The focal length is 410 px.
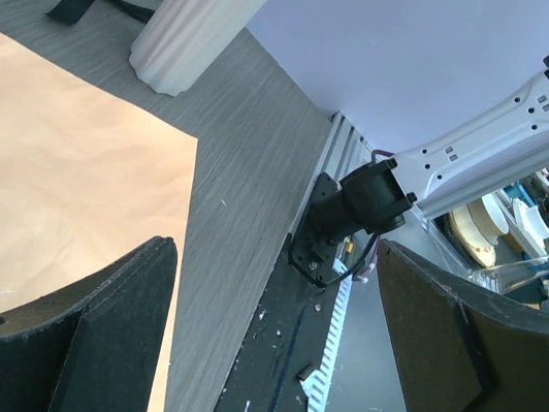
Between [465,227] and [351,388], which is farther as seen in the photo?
[465,227]

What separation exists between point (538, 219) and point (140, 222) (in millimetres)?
1376

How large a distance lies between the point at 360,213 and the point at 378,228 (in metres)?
0.03

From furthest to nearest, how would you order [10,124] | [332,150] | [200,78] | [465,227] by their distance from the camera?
[465,227] → [332,150] → [200,78] → [10,124]

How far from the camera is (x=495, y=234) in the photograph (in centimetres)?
88.6

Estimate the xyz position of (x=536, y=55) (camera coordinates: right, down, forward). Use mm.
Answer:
(438, -252, 653)

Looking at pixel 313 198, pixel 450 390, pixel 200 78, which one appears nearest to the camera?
pixel 450 390

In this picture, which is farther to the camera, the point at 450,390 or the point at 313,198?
the point at 313,198

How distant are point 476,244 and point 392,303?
34.28 inches

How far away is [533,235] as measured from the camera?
125.3cm

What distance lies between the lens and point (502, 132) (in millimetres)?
435

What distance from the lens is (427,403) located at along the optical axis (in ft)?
0.32

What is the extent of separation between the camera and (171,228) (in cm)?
41.7

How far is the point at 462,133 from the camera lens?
453 millimetres

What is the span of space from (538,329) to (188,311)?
1.185 ft

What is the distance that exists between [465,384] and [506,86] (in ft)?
2.52

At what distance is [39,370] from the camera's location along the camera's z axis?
0.07 m

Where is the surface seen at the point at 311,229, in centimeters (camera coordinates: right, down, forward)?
(5.1, 3.3, 56.1)

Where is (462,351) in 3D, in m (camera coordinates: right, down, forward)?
(0.037, 0.029, 0.079)

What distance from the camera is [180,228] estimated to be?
0.42 meters

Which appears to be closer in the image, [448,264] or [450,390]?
[450,390]

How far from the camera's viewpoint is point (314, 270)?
53.1 centimetres

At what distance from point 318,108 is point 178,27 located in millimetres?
383
